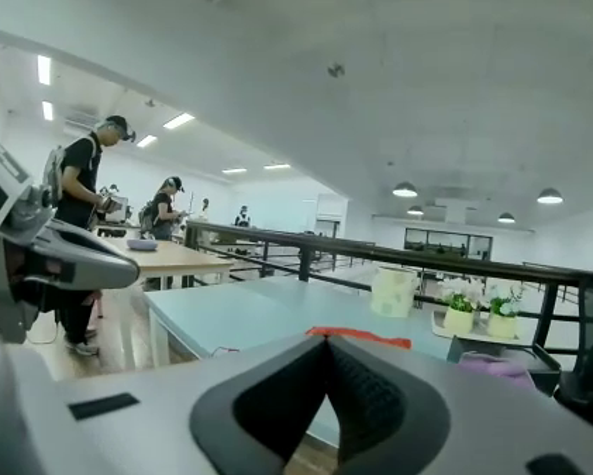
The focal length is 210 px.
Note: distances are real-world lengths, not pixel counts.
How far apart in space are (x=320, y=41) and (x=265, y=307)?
3.140 metres

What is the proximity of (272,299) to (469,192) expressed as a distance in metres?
6.479

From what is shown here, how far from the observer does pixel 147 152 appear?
5508 mm

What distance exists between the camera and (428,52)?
5.969ft

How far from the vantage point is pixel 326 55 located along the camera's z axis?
2.349m

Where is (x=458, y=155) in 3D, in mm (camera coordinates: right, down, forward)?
(3471, -1809, 3590)

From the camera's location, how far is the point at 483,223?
16.486ft

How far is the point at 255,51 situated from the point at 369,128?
8.152ft

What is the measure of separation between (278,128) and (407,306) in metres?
2.888

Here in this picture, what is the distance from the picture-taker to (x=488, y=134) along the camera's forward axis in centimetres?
269.9

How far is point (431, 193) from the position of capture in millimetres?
5419

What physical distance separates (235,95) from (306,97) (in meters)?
1.284

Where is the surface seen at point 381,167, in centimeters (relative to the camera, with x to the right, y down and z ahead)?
(210.7, -180.5, 489.8)

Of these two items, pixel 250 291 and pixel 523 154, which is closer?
pixel 250 291

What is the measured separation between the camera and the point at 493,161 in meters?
3.266

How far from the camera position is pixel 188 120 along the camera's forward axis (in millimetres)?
3810

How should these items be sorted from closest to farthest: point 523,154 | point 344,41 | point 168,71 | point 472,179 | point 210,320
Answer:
point 210,320, point 168,71, point 344,41, point 523,154, point 472,179

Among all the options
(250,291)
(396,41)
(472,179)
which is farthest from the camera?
(472,179)

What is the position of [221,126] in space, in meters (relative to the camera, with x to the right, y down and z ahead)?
(-0.878, -1.249, 2.229)

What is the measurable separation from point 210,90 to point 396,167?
4384mm

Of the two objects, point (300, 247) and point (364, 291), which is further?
point (300, 247)

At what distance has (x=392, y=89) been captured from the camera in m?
2.618

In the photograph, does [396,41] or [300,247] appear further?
[396,41]
